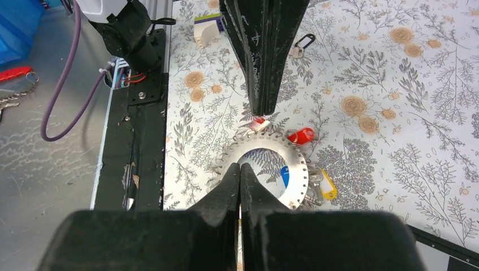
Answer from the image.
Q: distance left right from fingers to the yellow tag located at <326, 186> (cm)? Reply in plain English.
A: Taken left-right from the claw, the yellow tag located at <326, 186> is located 12.8 cm right.
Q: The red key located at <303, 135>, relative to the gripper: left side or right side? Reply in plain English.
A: Horizontally, the red key located at <303, 135> is offset from the gripper to the right.
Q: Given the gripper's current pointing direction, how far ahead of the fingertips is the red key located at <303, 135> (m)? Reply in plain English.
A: The remaining forward travel before the fingers are even with the red key located at <303, 135> is 0.177 m.
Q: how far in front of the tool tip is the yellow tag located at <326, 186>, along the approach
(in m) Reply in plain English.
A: For the fingertips to be even with the yellow tag located at <326, 186>, the arm must advance 0.097 m.
